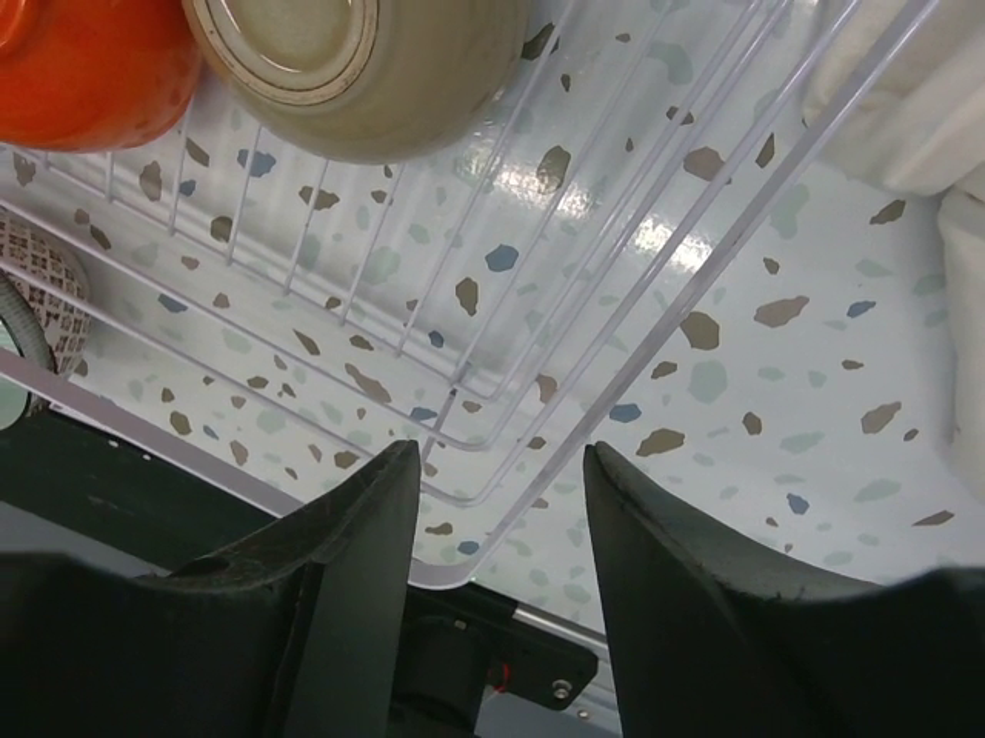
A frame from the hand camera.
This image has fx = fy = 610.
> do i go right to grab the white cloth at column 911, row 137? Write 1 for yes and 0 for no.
1
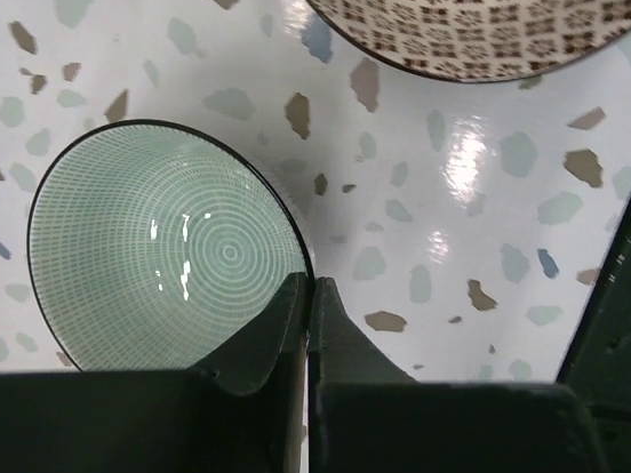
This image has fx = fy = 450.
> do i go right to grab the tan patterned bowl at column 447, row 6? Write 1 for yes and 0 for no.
1
